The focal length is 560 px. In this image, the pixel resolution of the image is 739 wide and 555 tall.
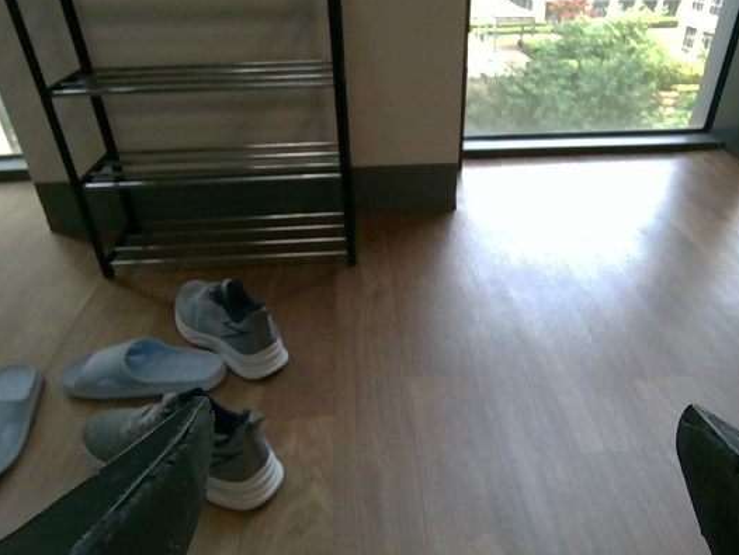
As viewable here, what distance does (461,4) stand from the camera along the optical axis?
1066 millimetres

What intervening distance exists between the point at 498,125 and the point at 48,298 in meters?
1.31

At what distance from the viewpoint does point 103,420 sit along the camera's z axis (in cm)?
68.9

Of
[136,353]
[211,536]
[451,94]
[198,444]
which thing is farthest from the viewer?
[451,94]

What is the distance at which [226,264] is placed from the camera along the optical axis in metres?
1.15

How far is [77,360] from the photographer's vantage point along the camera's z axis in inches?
33.80

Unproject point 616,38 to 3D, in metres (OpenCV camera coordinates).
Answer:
(0.726, -0.704, 1.619)

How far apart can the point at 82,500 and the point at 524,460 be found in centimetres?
71.2

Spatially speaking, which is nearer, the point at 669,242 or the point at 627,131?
the point at 669,242

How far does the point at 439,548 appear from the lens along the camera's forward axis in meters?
0.62

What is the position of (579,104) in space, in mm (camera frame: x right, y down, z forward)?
(654, -538, 1717)

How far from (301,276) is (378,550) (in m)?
0.59

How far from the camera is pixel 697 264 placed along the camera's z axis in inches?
43.74

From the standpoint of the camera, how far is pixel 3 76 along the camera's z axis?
109.9 cm

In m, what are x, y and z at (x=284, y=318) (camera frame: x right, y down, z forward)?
(-0.147, 0.072, 0.989)

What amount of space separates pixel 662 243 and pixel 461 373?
63.9cm

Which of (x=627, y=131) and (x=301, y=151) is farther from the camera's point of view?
(x=627, y=131)

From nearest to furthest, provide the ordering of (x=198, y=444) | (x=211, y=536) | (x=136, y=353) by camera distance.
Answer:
(x=198, y=444)
(x=211, y=536)
(x=136, y=353)

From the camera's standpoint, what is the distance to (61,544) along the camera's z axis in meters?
0.07

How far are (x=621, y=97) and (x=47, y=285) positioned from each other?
64.20 inches

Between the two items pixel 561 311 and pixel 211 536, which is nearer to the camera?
pixel 211 536

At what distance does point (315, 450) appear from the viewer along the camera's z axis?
742 millimetres

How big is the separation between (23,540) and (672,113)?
202.1cm
